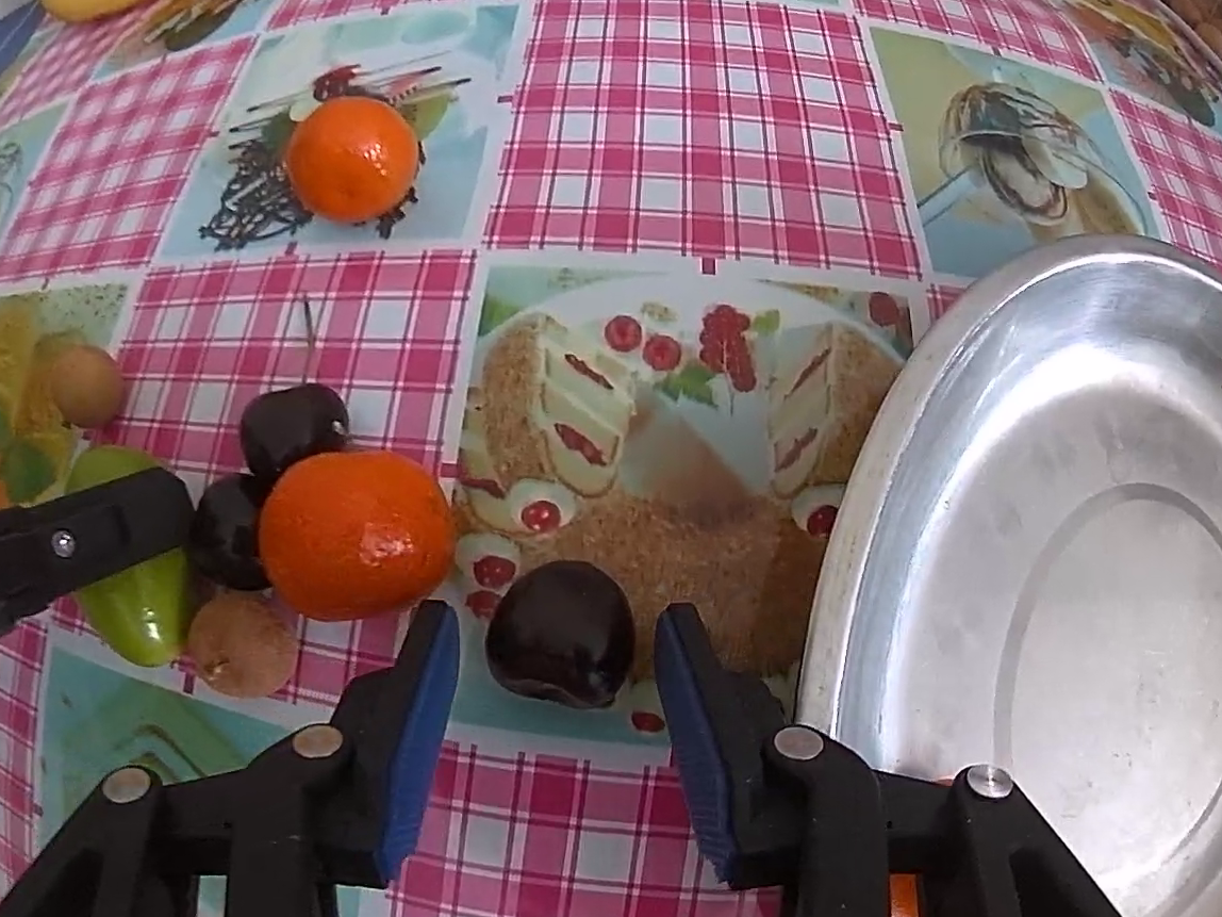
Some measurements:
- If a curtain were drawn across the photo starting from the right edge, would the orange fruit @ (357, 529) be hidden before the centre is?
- no
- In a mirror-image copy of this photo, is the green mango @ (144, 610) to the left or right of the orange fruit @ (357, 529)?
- right
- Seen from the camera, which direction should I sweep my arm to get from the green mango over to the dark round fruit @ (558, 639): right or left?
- right
